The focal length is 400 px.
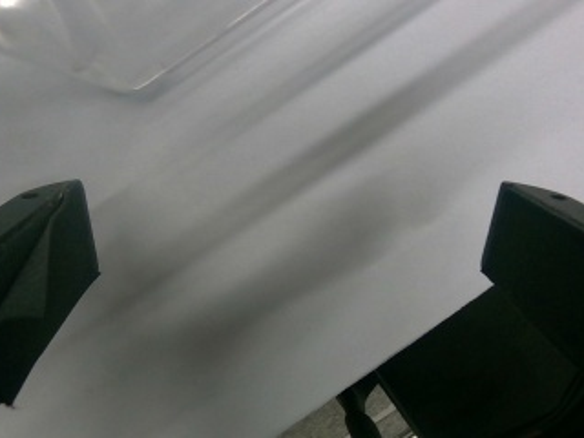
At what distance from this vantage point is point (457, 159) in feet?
0.548

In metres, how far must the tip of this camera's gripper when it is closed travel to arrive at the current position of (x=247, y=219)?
0.052

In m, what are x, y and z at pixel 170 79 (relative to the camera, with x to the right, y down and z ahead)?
(-0.046, -0.053, 0.148)

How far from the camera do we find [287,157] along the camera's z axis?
0.514ft

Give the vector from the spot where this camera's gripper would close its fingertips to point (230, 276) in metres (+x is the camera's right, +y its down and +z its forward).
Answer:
(-0.024, 0.028, 0.050)

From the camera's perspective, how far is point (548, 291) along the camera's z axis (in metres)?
0.081

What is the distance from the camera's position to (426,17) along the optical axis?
0.158m

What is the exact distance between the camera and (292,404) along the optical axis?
162 millimetres

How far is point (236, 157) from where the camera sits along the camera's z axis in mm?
154

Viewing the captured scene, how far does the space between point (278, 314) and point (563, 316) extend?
0.103 metres

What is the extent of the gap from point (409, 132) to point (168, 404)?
146 millimetres

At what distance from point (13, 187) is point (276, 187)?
100 millimetres

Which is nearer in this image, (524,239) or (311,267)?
(524,239)

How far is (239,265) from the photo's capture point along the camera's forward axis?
158 mm

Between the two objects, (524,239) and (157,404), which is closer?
(524,239)

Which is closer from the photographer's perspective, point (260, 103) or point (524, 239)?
point (524, 239)

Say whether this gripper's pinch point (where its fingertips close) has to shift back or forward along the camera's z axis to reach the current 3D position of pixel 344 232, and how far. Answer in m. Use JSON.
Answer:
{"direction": "forward", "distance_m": 0.055}

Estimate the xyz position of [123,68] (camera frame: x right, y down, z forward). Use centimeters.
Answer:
(-6.4, -5.7, 14.5)

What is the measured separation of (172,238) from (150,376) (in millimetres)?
56

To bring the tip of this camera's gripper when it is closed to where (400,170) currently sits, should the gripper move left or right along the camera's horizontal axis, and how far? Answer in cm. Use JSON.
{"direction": "right", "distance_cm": 4.5}

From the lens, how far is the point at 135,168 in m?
0.148

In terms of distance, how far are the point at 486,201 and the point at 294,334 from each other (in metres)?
0.097

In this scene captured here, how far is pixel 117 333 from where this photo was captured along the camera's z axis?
151mm

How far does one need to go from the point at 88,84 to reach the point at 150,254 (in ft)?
0.222

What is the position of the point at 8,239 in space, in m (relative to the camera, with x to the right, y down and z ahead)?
(-0.045, 0.003, 0.060)
